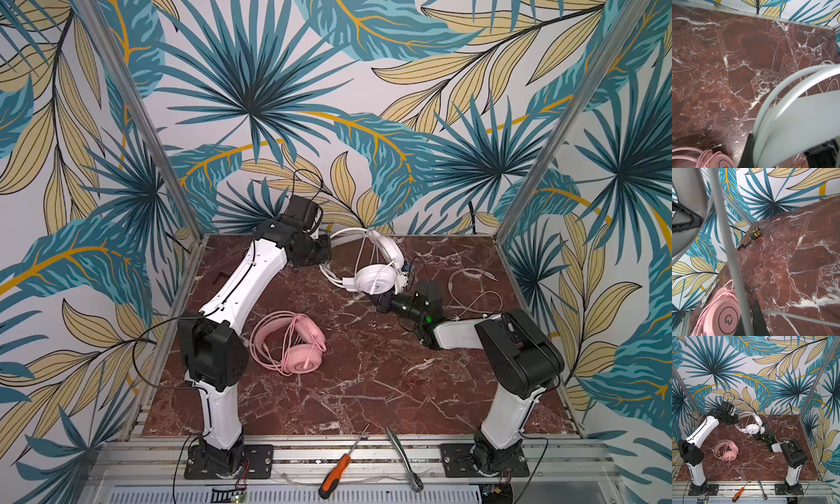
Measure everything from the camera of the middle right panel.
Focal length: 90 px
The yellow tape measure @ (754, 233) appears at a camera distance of 497 millimeters.
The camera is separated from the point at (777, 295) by 245 millimeters.
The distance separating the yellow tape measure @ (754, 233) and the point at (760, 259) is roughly 166 millimeters.
